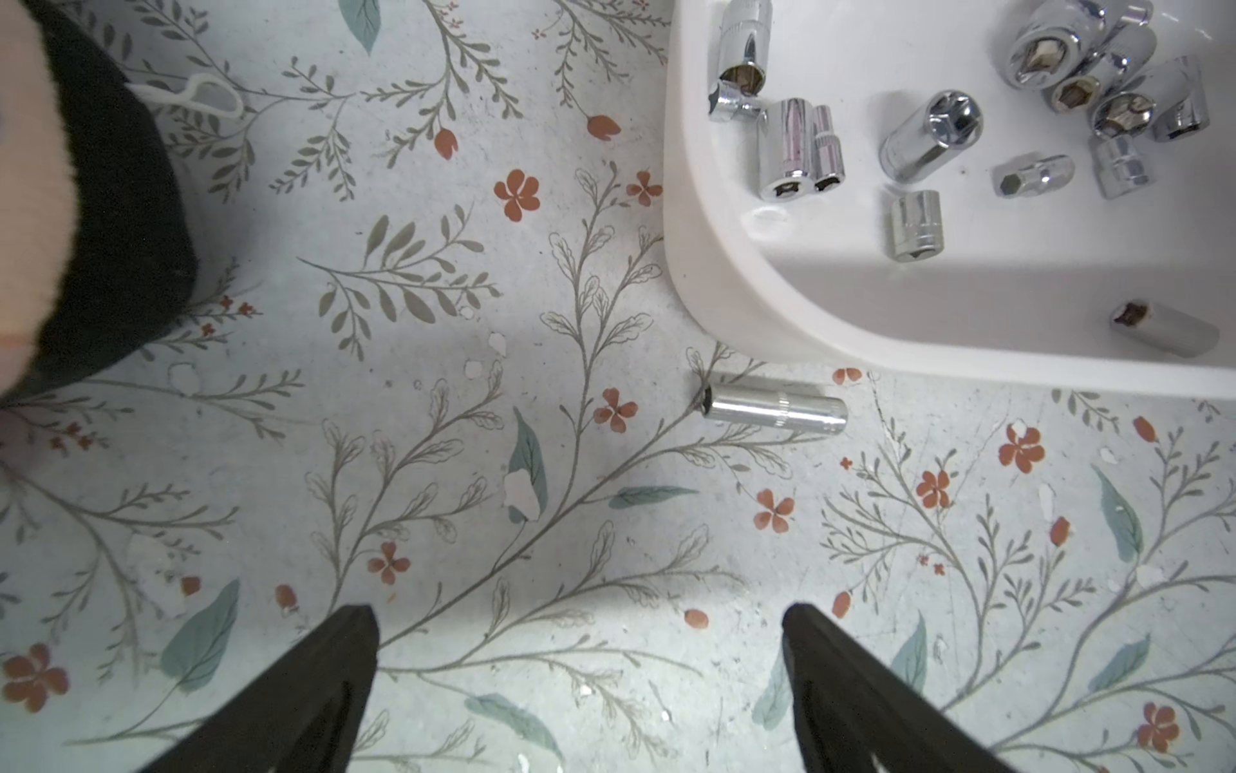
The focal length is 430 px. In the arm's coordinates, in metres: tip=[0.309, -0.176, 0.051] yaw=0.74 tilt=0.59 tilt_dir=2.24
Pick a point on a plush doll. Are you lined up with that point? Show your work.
Plush doll: at (96, 250)
Going straight down, the gripper lands at: (583, 566)
Offset right in the picture ≈ -0.109 m
Offset up in the picture ≈ 0.078 m
Picture right, in the arm's axes = (cos(yaw), sin(yaw)) = (cos(0.74), sin(0.74)) = (0.738, 0.674)
Picture up, in the arm's axes = (-sin(yaw), cos(yaw)) = (-0.674, 0.738)
Move = offset right * picture right + offset up * picture up = -0.109 * (0.738, 0.674) + 0.078 * (-0.674, 0.738) = (-0.133, -0.016) m
Goal = tip + move = (0.309, -0.176) + (-0.133, -0.016) = (0.176, -0.192) m
Distance to move = sqrt((-0.133)^2 + (-0.016)^2) = 0.134 m
Lined up (within 0.02 m)? 0.134 >= 0.02, so no
